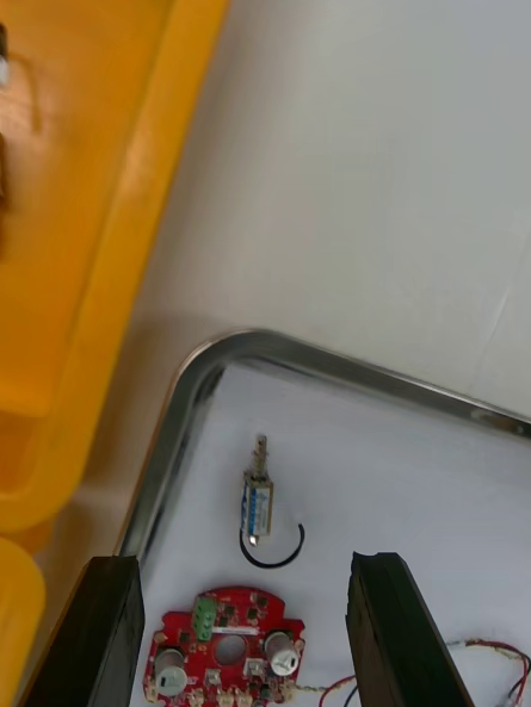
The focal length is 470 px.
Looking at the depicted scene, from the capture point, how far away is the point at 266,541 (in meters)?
0.270

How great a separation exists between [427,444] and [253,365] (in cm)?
12.2

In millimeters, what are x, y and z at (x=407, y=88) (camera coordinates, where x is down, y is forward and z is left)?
(-137, 241, -73)

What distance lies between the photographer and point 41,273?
0.210 m

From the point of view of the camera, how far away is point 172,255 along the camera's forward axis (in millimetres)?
226

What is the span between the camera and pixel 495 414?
0.885ft

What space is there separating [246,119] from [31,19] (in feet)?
0.324

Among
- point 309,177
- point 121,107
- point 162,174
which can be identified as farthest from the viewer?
point 309,177

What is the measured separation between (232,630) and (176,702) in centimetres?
4.8

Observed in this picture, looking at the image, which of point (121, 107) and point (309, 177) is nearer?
point (121, 107)

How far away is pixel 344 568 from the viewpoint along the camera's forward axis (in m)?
0.288

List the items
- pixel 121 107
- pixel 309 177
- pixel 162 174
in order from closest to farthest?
1. pixel 162 174
2. pixel 121 107
3. pixel 309 177

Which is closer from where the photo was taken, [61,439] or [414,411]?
[61,439]

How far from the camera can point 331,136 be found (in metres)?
0.235

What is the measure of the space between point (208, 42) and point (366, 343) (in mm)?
167

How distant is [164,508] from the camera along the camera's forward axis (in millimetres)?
247

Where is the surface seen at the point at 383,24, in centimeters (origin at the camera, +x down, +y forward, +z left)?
(-16.4, 23.1, -5.9)

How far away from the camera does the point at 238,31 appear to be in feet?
0.702

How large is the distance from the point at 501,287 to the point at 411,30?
0.487ft

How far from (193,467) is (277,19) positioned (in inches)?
8.85

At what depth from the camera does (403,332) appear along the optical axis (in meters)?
0.269

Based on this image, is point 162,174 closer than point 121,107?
Yes

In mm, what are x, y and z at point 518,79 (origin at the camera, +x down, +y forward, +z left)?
(-150, 257, -138)
